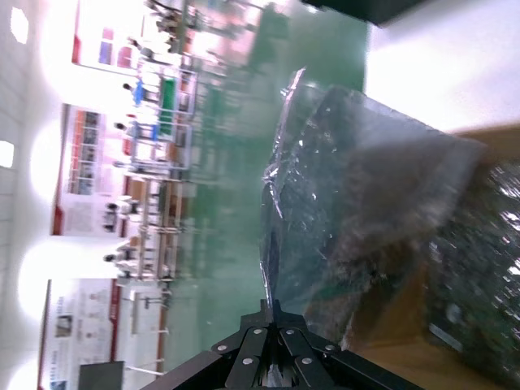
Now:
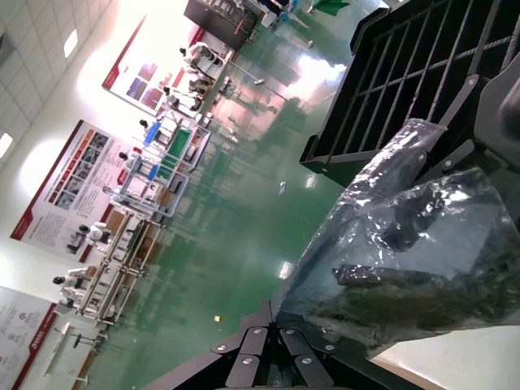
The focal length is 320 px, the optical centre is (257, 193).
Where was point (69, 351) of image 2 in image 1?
[143, 312]
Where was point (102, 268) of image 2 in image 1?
[143, 236]
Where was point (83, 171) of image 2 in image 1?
[89, 154]
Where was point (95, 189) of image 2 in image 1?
[107, 167]
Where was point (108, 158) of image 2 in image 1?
[108, 134]
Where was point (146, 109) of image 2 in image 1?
[124, 71]
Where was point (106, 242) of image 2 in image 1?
[137, 212]
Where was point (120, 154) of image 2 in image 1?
[118, 126]
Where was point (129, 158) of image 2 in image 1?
[128, 126]
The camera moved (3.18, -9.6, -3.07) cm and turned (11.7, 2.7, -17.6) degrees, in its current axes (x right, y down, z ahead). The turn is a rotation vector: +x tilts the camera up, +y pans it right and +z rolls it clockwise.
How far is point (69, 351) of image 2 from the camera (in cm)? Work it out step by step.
Same point in image 1: (143, 312)
Lens distortion: small
Without the rotation = (143, 312) rotated by (-11.7, -2.7, 17.6) degrees = (69, 347)
Disparity in y = 347 - 351 = -4 px, too small to triangulate
Estimated depth: about 613.3 cm
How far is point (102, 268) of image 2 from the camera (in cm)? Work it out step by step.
Same point in image 1: (143, 236)
Lens distortion: small
Without the rotation = (143, 236) rotated by (-11.7, -2.7, 17.6) degrees = (103, 264)
Disparity in y = 264 - 268 = -4 px, too small to triangulate
Estimated depth: about 586.3 cm
